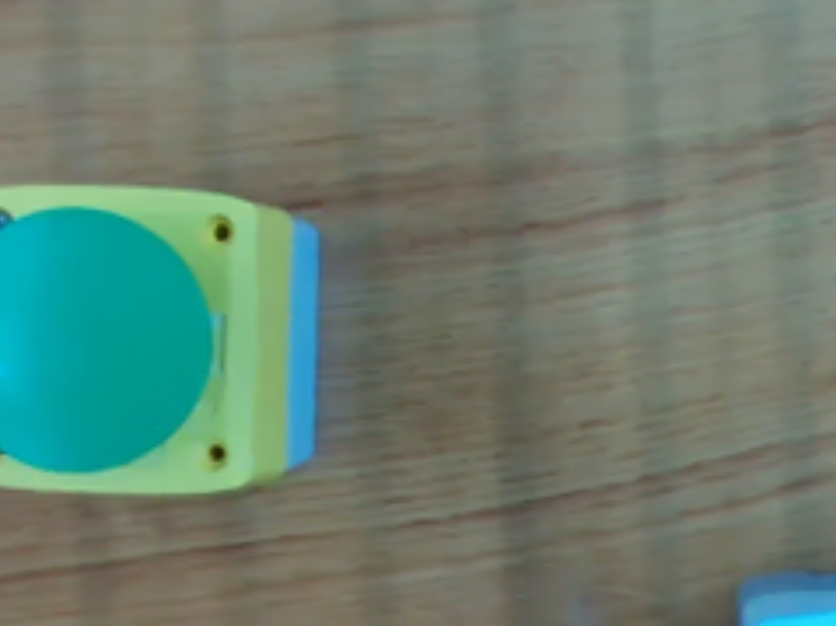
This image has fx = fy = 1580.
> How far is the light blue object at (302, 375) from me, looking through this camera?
429 millimetres
